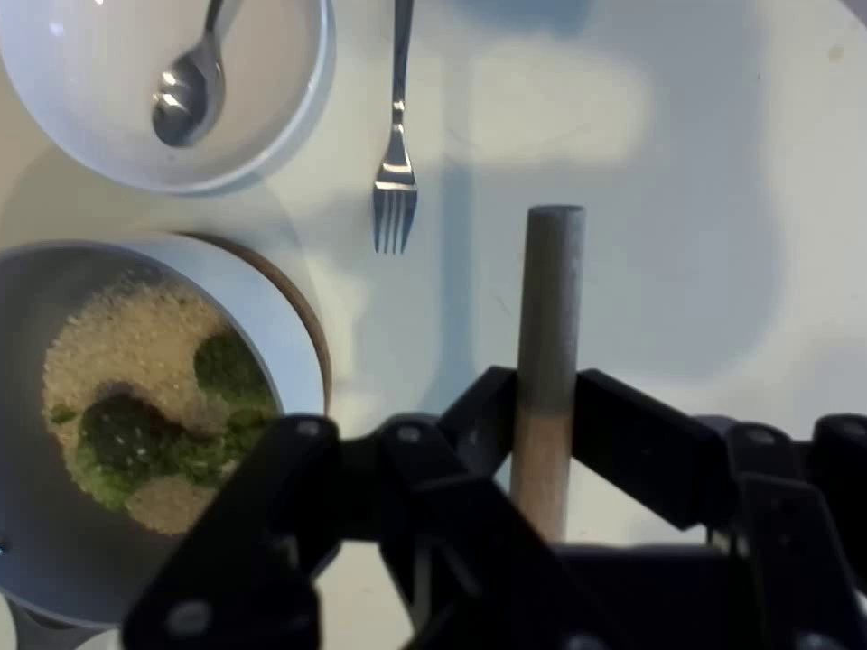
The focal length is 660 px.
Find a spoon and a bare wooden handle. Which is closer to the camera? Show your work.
Spoon: at (191, 84), depth ~ 37.7 cm
Bare wooden handle: at (552, 267), depth ~ 14.6 cm
Depths: 14.6 < 37.7
Answer: bare wooden handle
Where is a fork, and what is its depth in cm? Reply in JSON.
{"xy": [396, 188], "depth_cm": 40.1}
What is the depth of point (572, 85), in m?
0.386
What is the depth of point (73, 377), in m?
0.420
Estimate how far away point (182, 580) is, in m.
0.088
